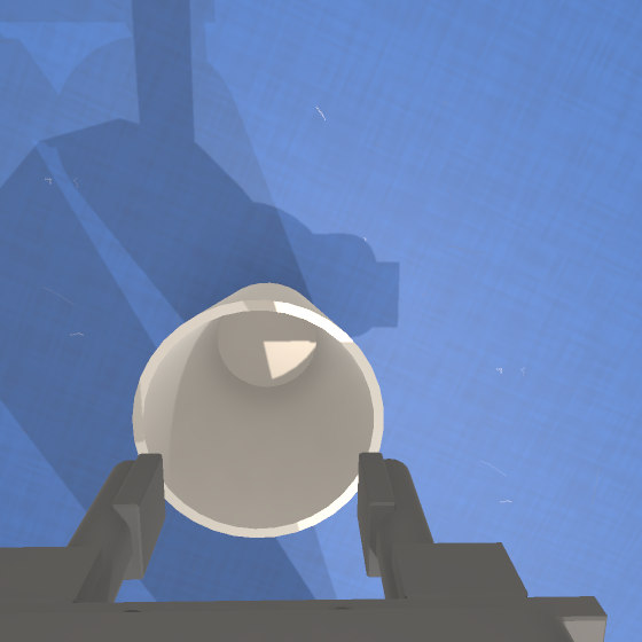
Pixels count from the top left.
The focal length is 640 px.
Prompt: What translation, sideways and vertical only, points the jaws at point 460,32 (inches)? Number only. Count right and up as positive.
Response: (+3.2, +5.4)

Prompt: Would the hand remain short of the cup at 258,414 following a 6.9 inches forward move along its axis?
Response: no

Prompt: How should I move — left/right, up/down — so the gripper aims at point 360,420 (inches)? Number only. Count right and up as positive.
Response: (+1.2, +0.1)

Prompt: Can you confirm point 62,517 lies to the right of the end effector?
Response: no

Prompt: So if I just push forward from here, do I pass within 1.3 inches of the cup at 258,414?
Response: yes

Prompt: how far till the fingertips are even with point 62,517
(in inches) Number only.
Response: 4.9

